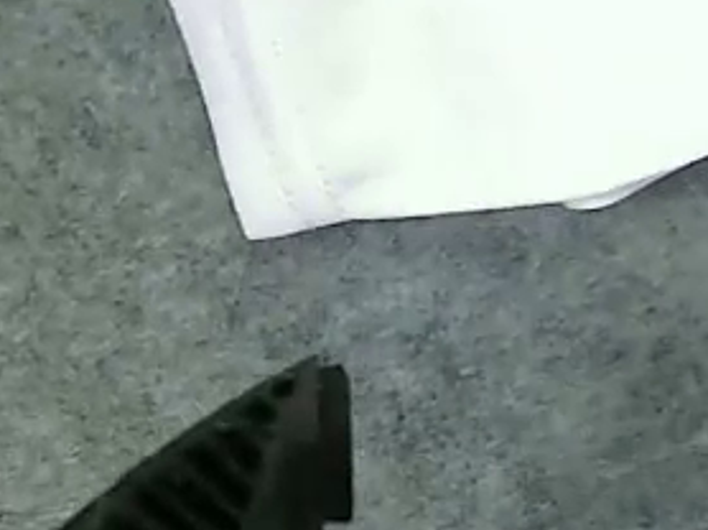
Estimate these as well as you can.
The point at (199, 93) is how far from the camera, in metres?
Looking through the camera, the point at (199, 93) is about 0.191 m away.
Checking: how far is the point at (388, 118) from my camera right now, in metres?
From where the picture was taken, the point at (388, 118) is about 0.192 m away.
What's the depth to the point at (513, 457), in metres?
Looking through the camera, the point at (513, 457) is about 0.213 m away.
